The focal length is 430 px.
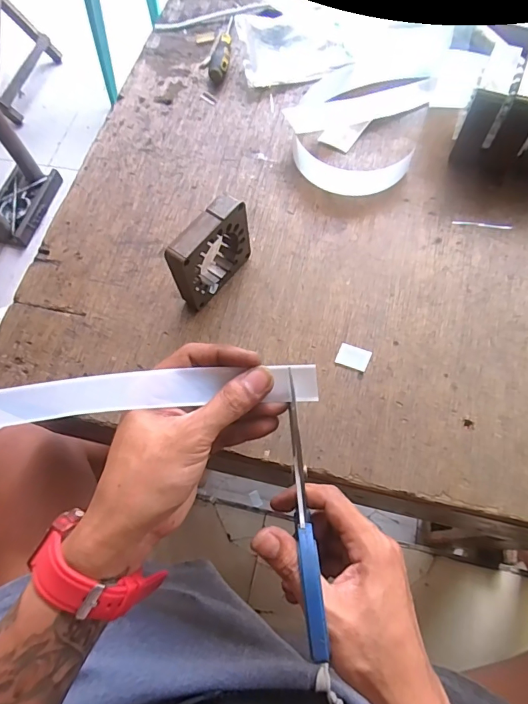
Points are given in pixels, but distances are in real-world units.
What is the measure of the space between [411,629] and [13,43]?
184.1 cm

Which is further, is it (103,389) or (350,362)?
(350,362)

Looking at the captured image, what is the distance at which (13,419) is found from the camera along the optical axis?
27.2 cm

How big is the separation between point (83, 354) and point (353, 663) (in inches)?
11.71

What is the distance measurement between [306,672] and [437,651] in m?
0.45

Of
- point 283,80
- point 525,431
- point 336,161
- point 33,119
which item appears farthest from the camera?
point 33,119

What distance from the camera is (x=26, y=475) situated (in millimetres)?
469

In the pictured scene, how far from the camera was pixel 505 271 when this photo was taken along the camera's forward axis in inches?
15.01

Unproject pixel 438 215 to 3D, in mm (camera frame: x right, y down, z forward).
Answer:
(166, -129, 409)

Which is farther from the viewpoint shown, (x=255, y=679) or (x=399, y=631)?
(x=255, y=679)

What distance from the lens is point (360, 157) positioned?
44.2cm

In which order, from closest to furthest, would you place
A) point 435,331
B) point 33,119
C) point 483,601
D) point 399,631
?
point 399,631 < point 435,331 < point 483,601 < point 33,119

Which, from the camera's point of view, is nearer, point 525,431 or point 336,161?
point 525,431

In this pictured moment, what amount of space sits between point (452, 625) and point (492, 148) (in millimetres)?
706

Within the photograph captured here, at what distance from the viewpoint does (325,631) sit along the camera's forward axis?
25.2 cm

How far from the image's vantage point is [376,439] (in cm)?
32.8

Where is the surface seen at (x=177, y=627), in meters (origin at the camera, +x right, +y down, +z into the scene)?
(-0.082, 0.262, 0.411)

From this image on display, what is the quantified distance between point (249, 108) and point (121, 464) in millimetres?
409

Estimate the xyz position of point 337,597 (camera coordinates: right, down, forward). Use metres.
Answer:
(0.045, 0.150, 0.264)

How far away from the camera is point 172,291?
390 millimetres

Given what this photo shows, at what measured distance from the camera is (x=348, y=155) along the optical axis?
44.4 cm

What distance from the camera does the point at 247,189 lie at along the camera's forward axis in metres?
0.43

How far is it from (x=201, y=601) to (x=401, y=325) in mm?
331
